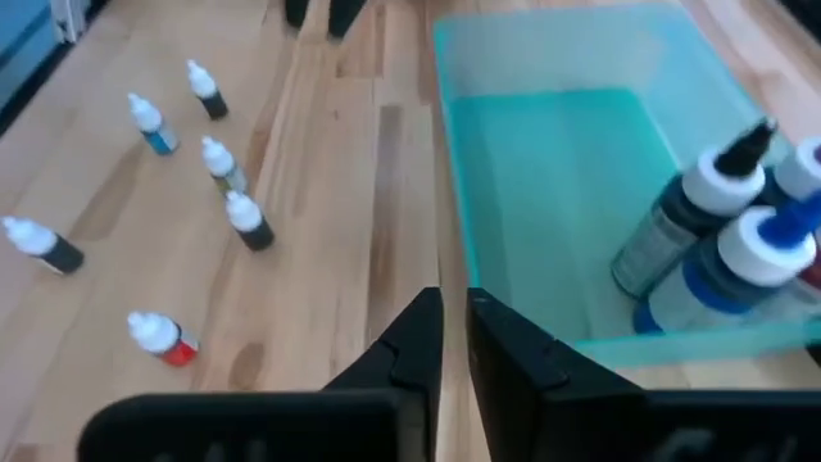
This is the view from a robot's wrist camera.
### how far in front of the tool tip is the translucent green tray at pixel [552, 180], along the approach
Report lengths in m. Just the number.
0.202

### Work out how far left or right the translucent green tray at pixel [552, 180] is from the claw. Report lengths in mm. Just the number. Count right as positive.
87

